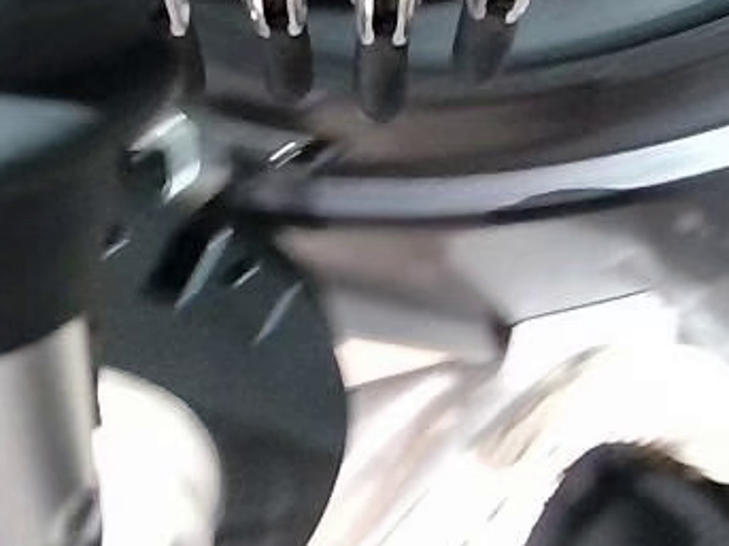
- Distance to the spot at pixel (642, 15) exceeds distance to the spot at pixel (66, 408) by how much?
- 5.7 in
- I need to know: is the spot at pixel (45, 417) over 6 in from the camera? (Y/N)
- N
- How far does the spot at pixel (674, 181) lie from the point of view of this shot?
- 9.5 in
